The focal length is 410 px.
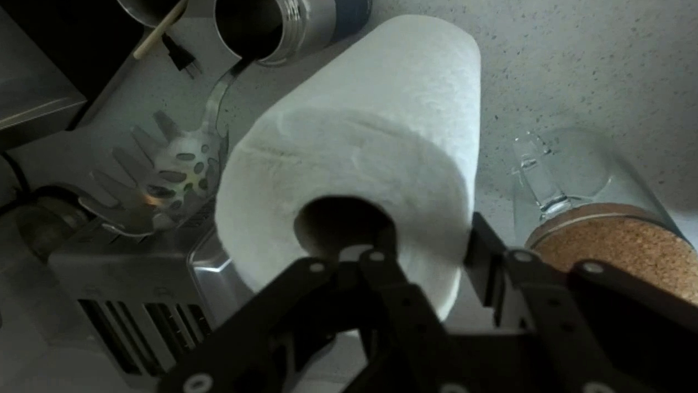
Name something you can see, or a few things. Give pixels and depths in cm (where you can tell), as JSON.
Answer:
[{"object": "roll", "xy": [431, 79]}, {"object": "toaster", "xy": [148, 295], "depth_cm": 47.2}]

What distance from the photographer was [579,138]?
426 mm

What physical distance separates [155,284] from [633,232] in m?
0.455

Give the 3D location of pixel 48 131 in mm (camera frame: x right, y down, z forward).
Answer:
(-418, -90, 566)

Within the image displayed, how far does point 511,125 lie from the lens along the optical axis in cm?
45.2

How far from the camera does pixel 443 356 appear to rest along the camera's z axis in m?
0.077

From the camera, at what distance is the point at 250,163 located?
149 millimetres

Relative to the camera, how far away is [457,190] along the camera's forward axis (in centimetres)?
14.2

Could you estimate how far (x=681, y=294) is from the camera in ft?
0.881

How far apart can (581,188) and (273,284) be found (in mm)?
394

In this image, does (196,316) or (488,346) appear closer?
(488,346)

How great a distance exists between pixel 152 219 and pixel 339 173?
12.3cm

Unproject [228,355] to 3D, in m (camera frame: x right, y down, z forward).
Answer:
(-0.026, 0.034, 0.086)

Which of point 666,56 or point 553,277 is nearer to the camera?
point 553,277

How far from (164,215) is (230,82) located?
0.320 feet

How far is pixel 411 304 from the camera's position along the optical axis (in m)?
0.097

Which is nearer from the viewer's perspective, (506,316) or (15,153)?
(506,316)

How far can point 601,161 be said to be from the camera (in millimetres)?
420
